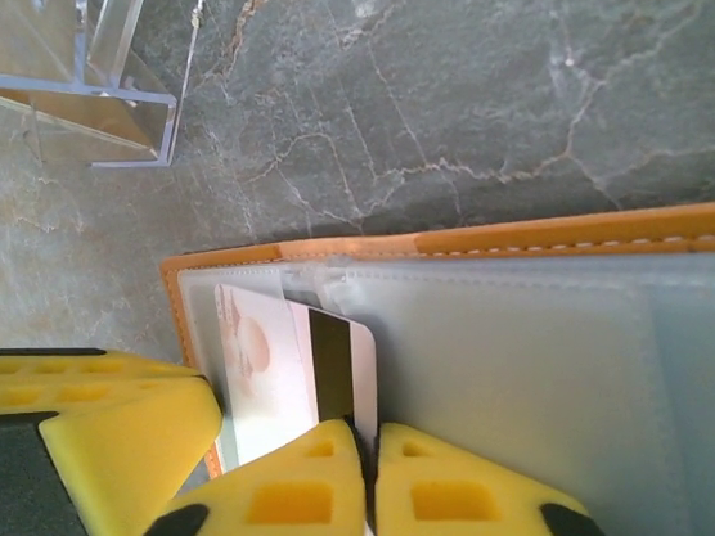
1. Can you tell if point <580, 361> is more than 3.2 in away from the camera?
nope
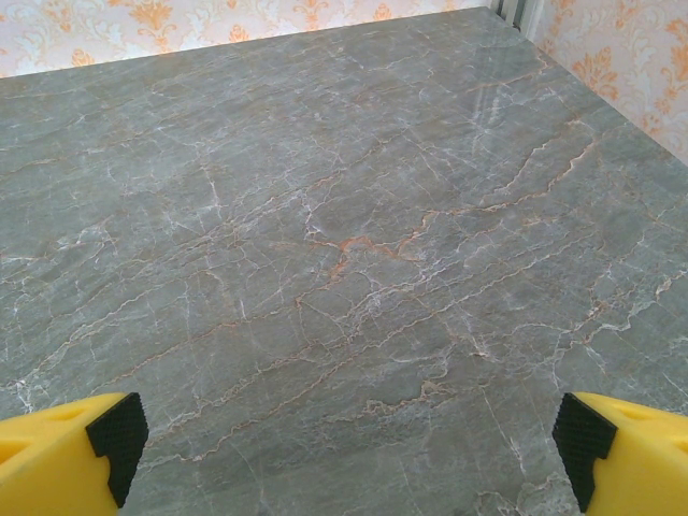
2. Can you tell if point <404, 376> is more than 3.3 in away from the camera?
yep
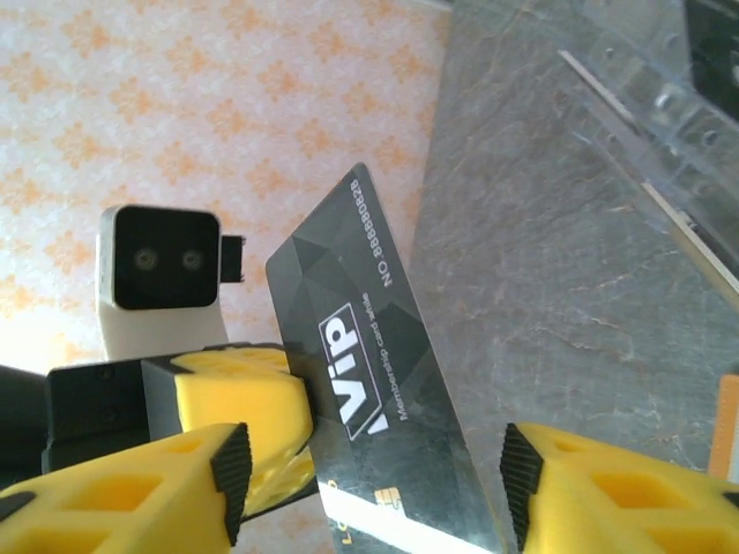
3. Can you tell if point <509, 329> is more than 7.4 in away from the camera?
yep
